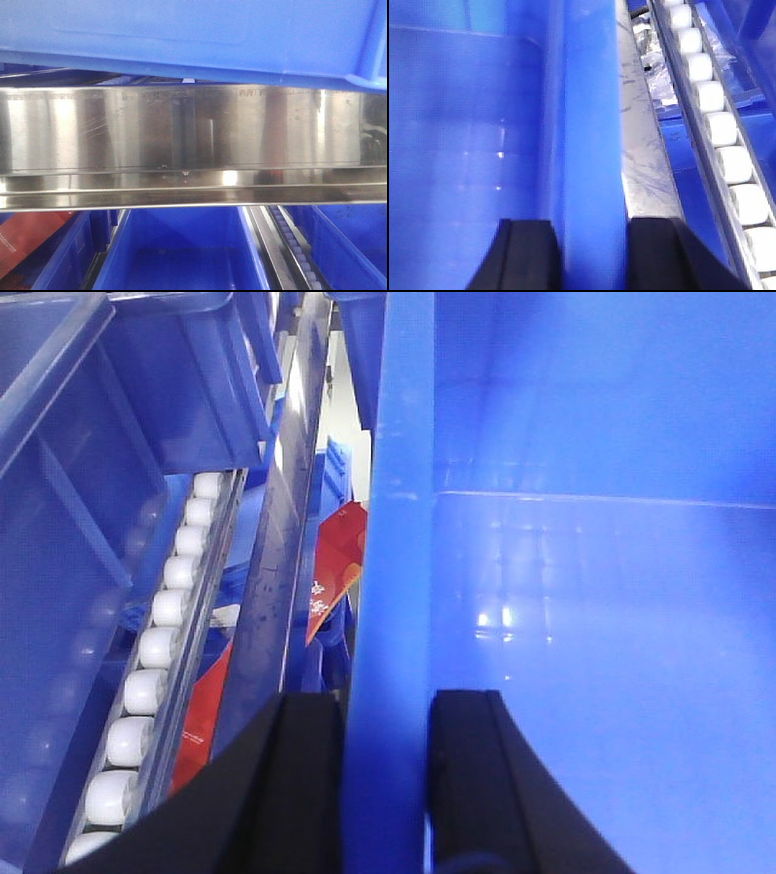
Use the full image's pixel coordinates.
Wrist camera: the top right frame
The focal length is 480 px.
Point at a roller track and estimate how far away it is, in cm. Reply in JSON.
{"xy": [712, 116], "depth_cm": 42.1}
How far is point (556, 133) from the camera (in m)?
0.17
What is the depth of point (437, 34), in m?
0.33
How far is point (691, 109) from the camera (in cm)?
43.6
